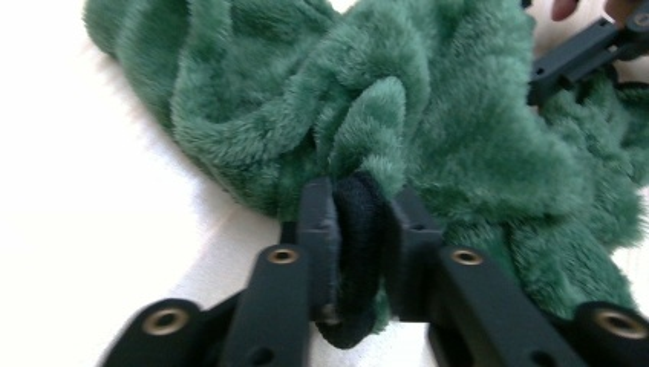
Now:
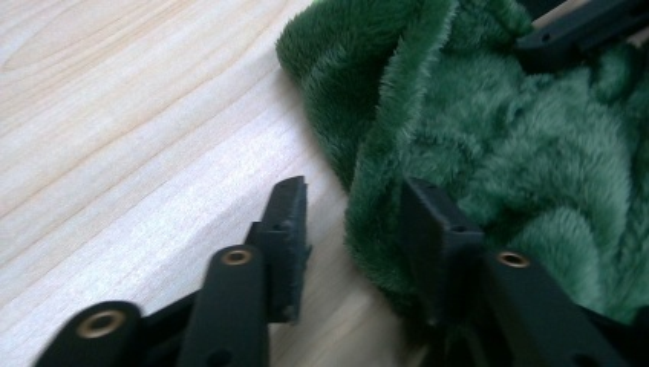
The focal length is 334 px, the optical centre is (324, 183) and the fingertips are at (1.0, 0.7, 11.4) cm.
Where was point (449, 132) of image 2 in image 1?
[252, 94]
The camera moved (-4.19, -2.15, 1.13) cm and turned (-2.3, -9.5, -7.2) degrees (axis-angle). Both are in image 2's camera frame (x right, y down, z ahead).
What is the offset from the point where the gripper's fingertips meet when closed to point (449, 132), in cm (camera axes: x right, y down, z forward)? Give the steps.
Same point in image 1: (252, 94)
Lens distortion: small
Corrected for the turn = (252, 94) rotated by (2.3, 9.5, 7.2) degrees = (320, 76)
Parallax in x = 320 − 449 = -129 px
Pixels from centre = 320 − 324 = -4 px
Depth = (focal length × move right − pixels from centre × move ahead) / parallax = (334 × (-4.19) − (-4) × 1.13) / (-129) = (-1399.46 − (-4.52)) / (-129) = -1394.94 / (-129) = 10.8 cm
Right of the camera = (x − centre x) × depth / focal length = (449 − 324) × 10.8 / 334 = 4.0 cm
Down from the camera = (y − centre y) × depth / focal length = (132 − 183) × 10.8 / 334 = -1.6 cm
From the fingertips = (right, down, depth) − fingertips = (4.0, -1.6, 10.8) − (1.0, 0.7, 11.4) = (3.0, -2.3, -0.6) cm
Between the fingers? no
